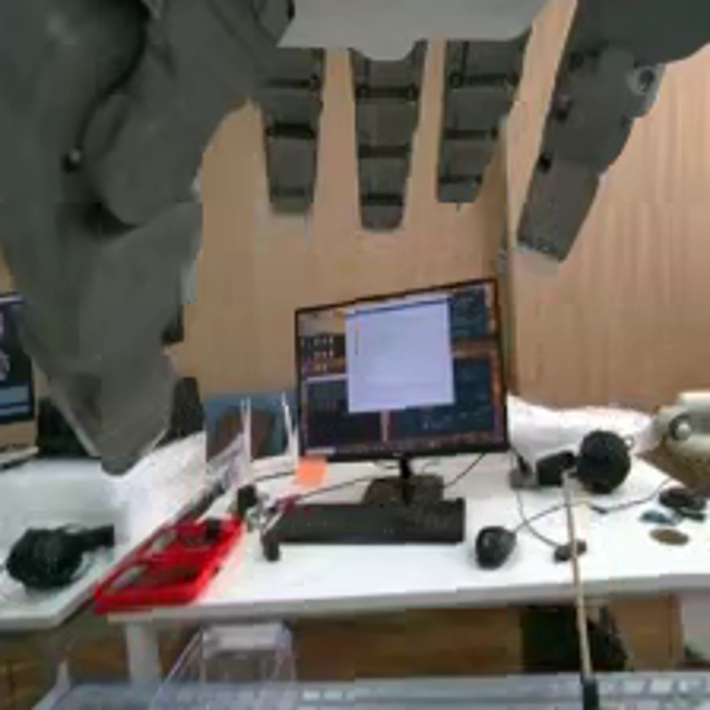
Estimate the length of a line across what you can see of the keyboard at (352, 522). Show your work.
Physical size ≈ 41.4 cm
Opposite edges: (280, 522), (464, 522)
Size in pixels = 464 − 280 = 184 px
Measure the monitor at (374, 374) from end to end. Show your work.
Physical size ≈ 52.5 cm
Opposite edges: (298, 380), (503, 364)
Size in pixels = √((503 − 298)² + (380 − 364)²) = 206 px
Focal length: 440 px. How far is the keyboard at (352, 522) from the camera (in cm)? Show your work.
Depth = focal length × physical size / size in pixels = 440 × 41.4 / 184 = 99.0 cm
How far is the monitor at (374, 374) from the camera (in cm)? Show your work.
Depth = focal length × physical size / size in pixels = 440 × 52.5 / 206 = 112.1 cm
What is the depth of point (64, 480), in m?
1.09
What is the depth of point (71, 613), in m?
0.83
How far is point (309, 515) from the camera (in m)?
1.03
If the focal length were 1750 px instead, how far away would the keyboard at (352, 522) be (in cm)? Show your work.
Depth = focal length × physical size / size in pixels = 1750 × 41.4 / 184 = 393.8 cm
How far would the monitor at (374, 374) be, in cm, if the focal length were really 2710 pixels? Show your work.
Depth = focal length × physical size / size in pixels = 2710 × 52.5 / 206 = 690.7 cm
